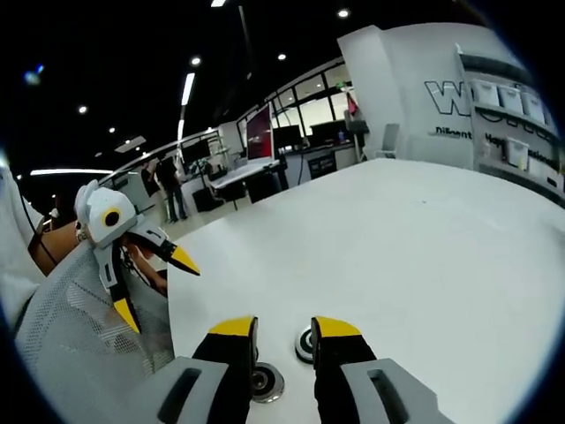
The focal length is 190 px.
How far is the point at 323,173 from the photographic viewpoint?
2.178 meters

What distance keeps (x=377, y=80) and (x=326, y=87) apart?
1523 millimetres

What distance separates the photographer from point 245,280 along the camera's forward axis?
287mm

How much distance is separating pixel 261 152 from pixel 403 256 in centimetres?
67.8

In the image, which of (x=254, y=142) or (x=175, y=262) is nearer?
(x=175, y=262)

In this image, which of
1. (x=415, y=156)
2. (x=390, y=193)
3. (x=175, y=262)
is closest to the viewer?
(x=175, y=262)

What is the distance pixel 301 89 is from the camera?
317.7 centimetres

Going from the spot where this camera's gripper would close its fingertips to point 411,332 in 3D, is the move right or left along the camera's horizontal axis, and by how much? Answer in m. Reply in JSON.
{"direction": "right", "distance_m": 0.129}

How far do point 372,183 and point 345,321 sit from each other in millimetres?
528

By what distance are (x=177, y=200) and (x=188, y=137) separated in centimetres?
237.2

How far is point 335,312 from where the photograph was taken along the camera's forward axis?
0.197m

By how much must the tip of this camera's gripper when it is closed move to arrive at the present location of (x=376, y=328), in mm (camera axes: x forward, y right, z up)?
(36, 94, -48)

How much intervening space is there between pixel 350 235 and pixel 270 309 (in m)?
0.203

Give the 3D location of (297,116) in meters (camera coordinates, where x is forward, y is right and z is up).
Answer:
(3.623, 0.269, 2.427)

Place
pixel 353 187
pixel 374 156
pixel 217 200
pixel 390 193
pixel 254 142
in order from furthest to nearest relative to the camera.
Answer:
1. pixel 217 200
2. pixel 374 156
3. pixel 254 142
4. pixel 353 187
5. pixel 390 193

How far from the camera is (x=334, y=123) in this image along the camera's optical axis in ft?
8.780

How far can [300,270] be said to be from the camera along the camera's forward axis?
282mm

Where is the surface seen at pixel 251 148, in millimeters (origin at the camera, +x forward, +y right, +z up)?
(862, -168, 382)

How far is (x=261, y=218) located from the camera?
0.508 m

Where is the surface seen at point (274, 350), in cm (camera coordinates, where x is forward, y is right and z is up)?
(16.8, -1.2, -13.4)

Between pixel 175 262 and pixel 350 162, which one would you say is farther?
pixel 350 162

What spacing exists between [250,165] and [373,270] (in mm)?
763

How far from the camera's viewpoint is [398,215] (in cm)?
35.6

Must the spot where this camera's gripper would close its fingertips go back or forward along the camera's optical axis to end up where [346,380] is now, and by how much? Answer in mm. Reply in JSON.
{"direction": "back", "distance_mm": 86}

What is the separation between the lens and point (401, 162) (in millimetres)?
820

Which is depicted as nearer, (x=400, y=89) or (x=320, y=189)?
(x=320, y=189)

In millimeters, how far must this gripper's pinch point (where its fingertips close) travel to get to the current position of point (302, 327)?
86
